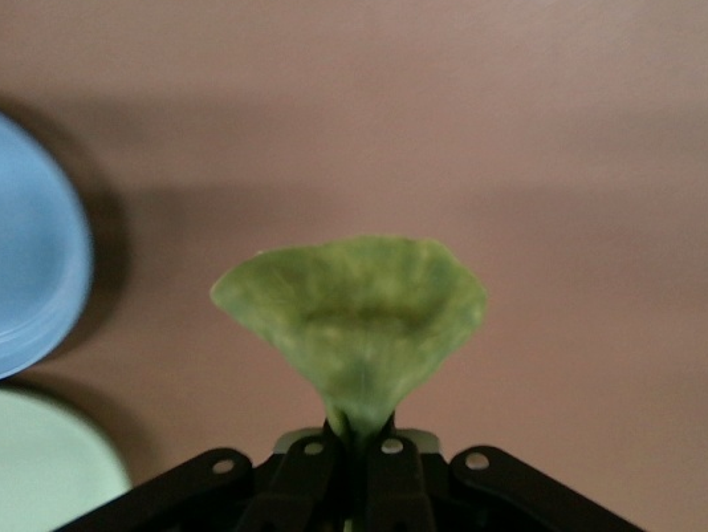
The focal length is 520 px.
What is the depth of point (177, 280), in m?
0.352
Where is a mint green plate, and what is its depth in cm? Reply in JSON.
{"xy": [47, 466], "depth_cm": 38.3}
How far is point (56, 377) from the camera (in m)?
0.366
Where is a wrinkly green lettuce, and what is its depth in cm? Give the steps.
Pixel: (365, 312)
Edge pixels: (291, 363), (422, 240)
Apparent size = √((422 - 291)² + (363 - 240)²) = 180 px
Real size ≈ 5.2 cm
Depth = focal length · real size / apparent size = 520 · 5.2 / 180 = 15.0 cm
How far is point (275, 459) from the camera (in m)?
0.120
